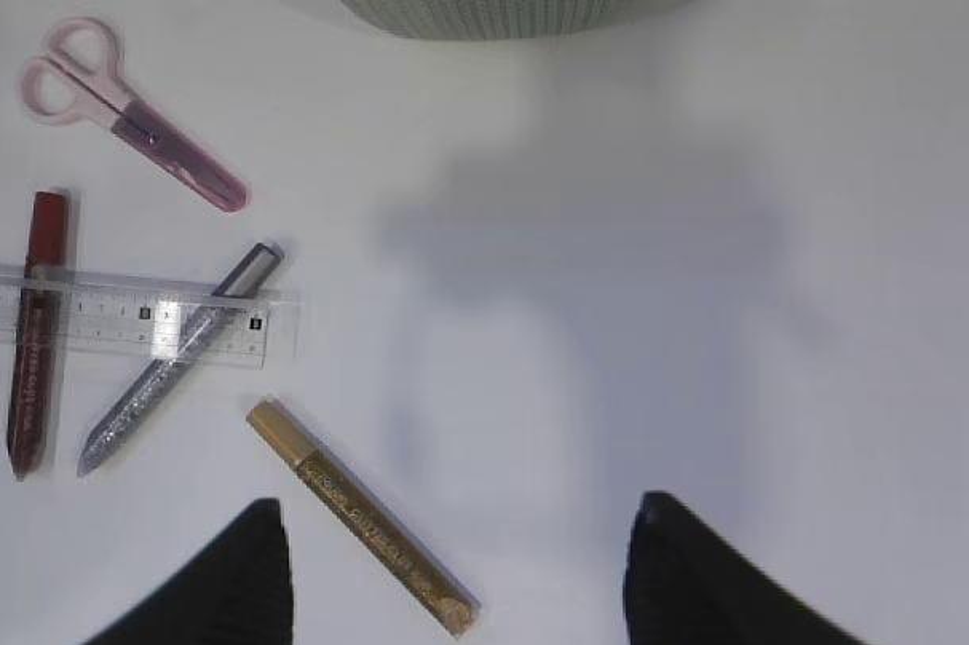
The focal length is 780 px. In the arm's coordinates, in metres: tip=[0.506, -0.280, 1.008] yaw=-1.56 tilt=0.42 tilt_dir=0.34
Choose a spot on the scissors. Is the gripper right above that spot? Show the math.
Scissors: at (104, 102)
Where the gripper would land: (515, 398)
Error right in the image ≈ -0.191 m
Error up in the image ≈ 0.134 m
Image right, in the arm's axes = (cos(yaw), sin(yaw)) = (cos(-1.56), sin(-1.56)) = (0.011, -1.000)
Image up, in the arm's axes = (-sin(yaw), cos(yaw)) = (1.000, 0.011)
Move = error right × image right + error up × image up = -0.191 × (0.011, -1.000) + 0.134 × (1.000, 0.011) = (0.132, 0.192) m
New position = tip + move = (0.506, -0.280) + (0.132, 0.192) = (0.638, -0.088) m
Distance to move = √(0.132² + 0.192²) = 0.233 m
Lined up (within 0.02 m)? 0.233 ≥ 0.02, so no
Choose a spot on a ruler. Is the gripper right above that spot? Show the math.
Ruler: at (115, 315)
Where the gripper would land: (515, 398)
Error right in the image ≈ -0.176 m
Error up in the image ≈ 0.036 m
Image right, in the arm's axes = (cos(yaw), sin(yaw)) = (cos(-1.56), sin(-1.56)) = (0.011, -1.000)
Image up, in the arm's axes = (-sin(yaw), cos(yaw)) = (1.000, 0.011)
Move = error right × image right + error up × image up = -0.176 × (0.011, -1.000) + 0.036 × (1.000, 0.011) = (0.034, 0.176) m
New position = tip + move = (0.506, -0.280) + (0.034, 0.176) = (0.540, -0.104) m
Distance to move = √(0.034² + 0.176²) = 0.179 m
Lined up (within 0.02 m)? 0.179 ≥ 0.02, so no
